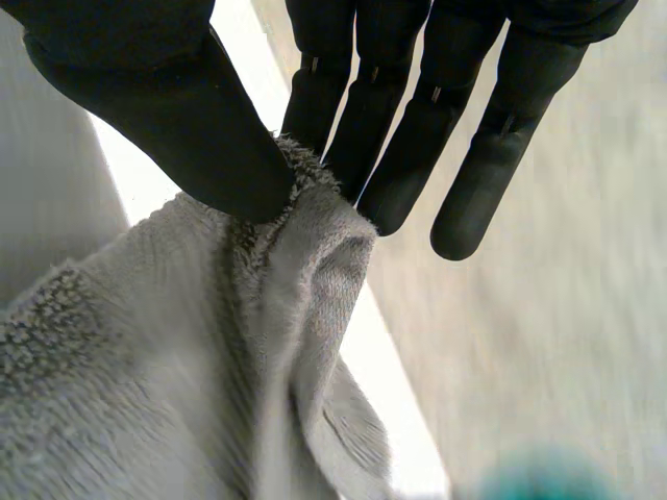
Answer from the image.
### Give me the depth of the point at x=484, y=484.
(A) 13.6cm (B) 6.7cm (C) 56.4cm (D) 27.7cm
(C)

### how far apart the point at x=468, y=379 and the point at x=615, y=456
(A) 89.6cm (B) 18.8cm (C) 41.1cm
(B)

### The point at x=468, y=379 closer than 80cm to the lens?
(A) No (B) Yes
(B)

### What depth does the camera see the point at x=461, y=422 at?
(A) 8.4cm (B) 16.0cm (C) 57.9cm (D) 30.4cm
(C)

